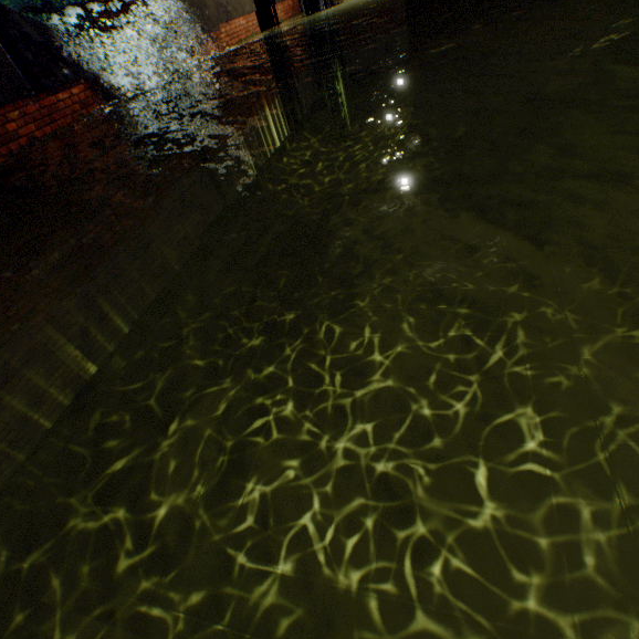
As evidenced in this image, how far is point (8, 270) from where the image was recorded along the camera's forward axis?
195 inches

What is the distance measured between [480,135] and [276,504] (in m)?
10.8

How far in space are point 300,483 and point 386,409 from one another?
1649mm

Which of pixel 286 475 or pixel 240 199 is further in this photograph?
pixel 240 199

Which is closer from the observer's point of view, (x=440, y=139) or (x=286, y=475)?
(x=286, y=475)

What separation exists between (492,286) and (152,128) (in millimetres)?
7671

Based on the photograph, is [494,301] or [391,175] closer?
[494,301]

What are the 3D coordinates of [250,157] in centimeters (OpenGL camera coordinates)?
(-212, 497, -1112)

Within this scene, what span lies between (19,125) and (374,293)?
6.16 m

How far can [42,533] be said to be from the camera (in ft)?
15.0

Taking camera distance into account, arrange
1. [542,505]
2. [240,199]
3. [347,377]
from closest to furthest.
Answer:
1. [542,505]
2. [347,377]
3. [240,199]

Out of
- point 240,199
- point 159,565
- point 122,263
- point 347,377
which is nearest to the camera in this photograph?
point 159,565

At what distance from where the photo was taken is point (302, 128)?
14.6m

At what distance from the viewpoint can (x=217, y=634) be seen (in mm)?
3689

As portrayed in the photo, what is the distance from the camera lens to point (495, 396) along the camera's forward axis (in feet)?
16.4

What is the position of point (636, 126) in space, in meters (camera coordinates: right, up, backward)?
(6.84, 4.15, -7.72)

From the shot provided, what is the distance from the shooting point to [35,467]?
16.3 feet

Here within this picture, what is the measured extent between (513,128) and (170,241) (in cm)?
953

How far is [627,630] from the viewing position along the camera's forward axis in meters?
2.93

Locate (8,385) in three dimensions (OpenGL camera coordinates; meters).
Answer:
(-4.28, -0.92, -4.88)

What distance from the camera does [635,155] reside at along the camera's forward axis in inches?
282

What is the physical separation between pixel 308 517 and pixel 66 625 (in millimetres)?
2965

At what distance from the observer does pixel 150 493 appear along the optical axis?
16.3 feet
